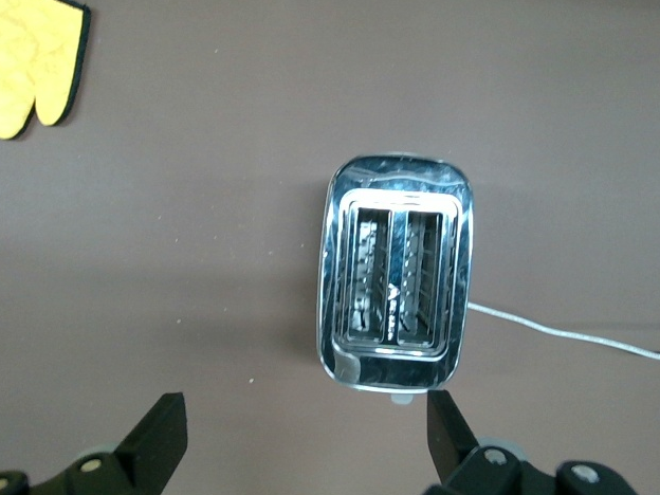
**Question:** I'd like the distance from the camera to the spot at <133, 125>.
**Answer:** 61.0 cm

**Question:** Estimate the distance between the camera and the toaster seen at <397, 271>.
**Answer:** 41.7 cm

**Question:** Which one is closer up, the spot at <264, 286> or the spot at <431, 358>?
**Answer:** the spot at <431, 358>

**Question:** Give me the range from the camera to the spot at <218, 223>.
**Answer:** 61.1 cm

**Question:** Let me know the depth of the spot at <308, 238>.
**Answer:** 60.4 cm

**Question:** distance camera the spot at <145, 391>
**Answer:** 62.8 cm

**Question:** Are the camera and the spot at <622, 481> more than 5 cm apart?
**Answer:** yes

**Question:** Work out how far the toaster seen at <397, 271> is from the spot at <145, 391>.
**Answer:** 45.7 cm

